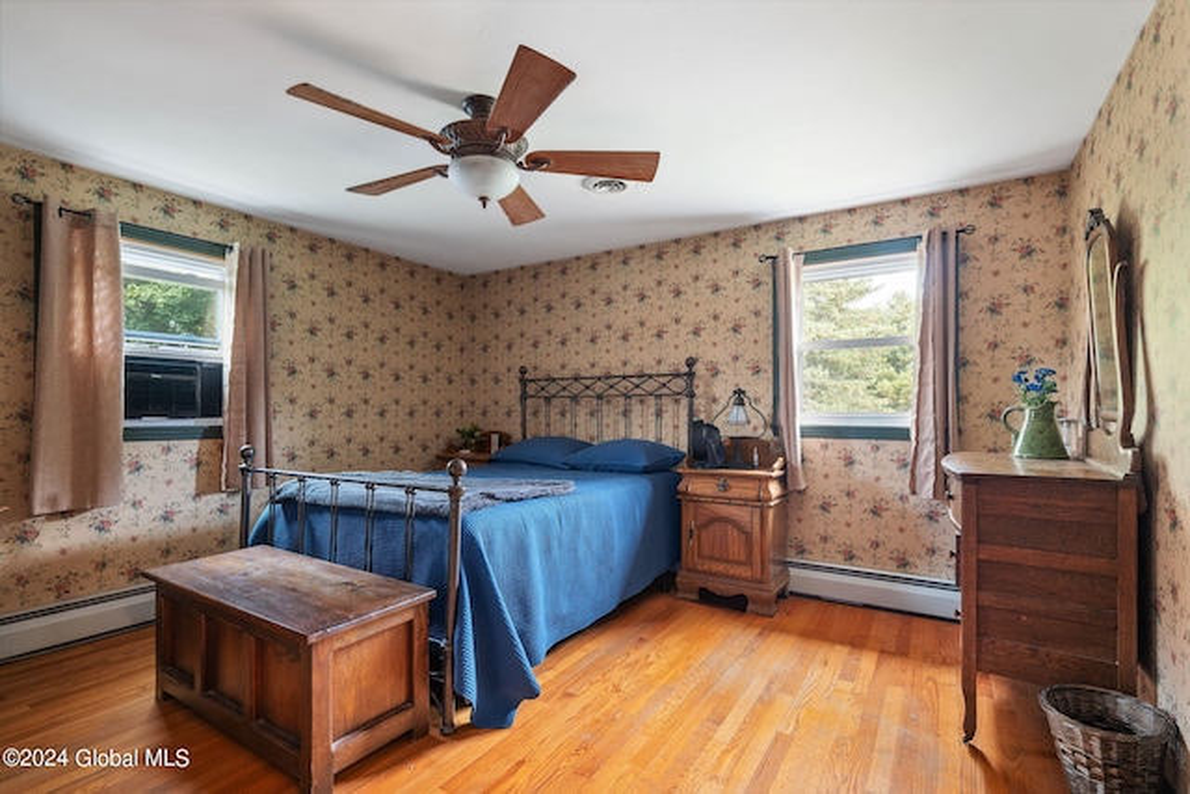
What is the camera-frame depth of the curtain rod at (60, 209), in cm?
263.5
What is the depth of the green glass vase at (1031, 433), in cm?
225.8
